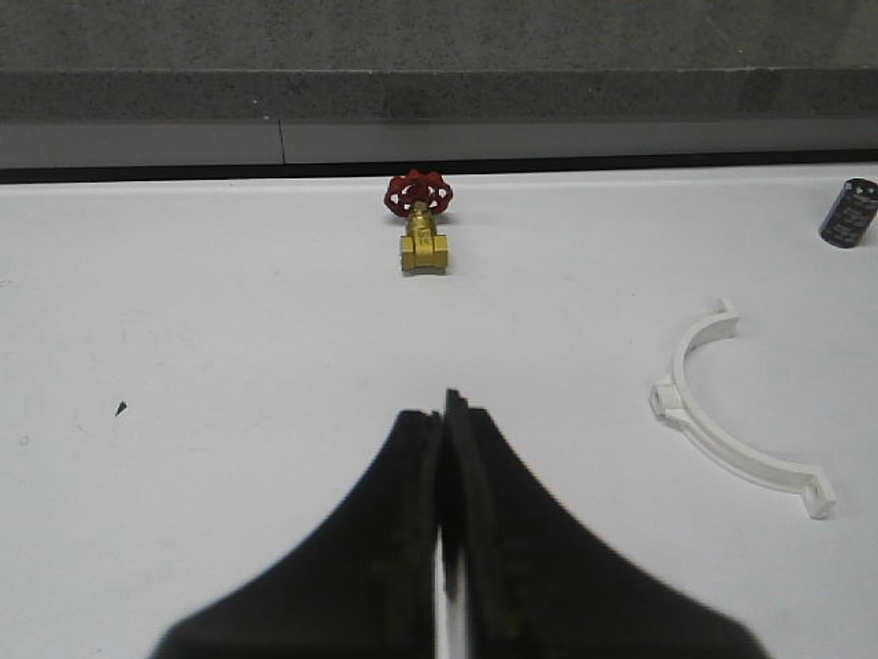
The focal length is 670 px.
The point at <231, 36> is 9.9 cm above the table.
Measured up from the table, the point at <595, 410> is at 0.0 cm.
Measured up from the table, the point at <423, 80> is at 8.8 cm.
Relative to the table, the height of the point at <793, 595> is 0.0 cm.
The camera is 33.1 cm above the table.
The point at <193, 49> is 9.9 cm above the table.
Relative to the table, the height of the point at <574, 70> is 9.6 cm.
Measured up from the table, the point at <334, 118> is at 5.5 cm.
